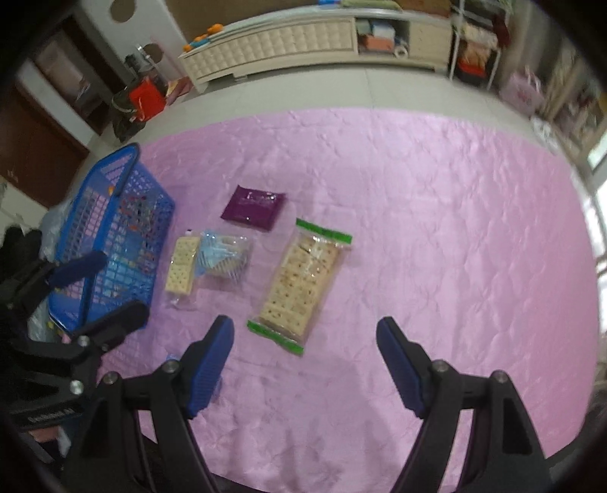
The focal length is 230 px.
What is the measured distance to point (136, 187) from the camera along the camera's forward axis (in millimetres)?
228

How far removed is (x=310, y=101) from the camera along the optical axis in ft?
3.026

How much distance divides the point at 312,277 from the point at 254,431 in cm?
17.1

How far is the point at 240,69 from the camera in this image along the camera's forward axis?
1.038 meters

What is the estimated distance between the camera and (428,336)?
0.185 metres

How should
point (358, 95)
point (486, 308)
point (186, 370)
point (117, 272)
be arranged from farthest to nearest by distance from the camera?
point (358, 95) → point (117, 272) → point (486, 308) → point (186, 370)

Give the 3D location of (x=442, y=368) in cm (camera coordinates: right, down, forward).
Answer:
(5.0, 4.1, 6.7)

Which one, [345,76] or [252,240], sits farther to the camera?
[345,76]

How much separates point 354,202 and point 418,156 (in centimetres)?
11.2

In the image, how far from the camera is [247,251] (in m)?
0.250

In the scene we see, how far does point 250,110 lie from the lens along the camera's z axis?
0.985m

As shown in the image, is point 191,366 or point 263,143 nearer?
point 191,366

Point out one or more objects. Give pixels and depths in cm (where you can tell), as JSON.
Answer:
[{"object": "red bag", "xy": [146, 96], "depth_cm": 108.5}, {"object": "long cracker pack", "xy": [299, 282], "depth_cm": 21.9}, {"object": "basket", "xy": [95, 205]}]

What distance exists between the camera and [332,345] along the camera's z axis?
0.661 feet

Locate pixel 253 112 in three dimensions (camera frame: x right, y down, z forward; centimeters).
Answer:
(-25.5, -72.5, 97.4)

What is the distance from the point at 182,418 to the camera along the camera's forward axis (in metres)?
0.049

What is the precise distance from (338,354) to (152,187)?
30.7cm

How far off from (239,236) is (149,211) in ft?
0.472
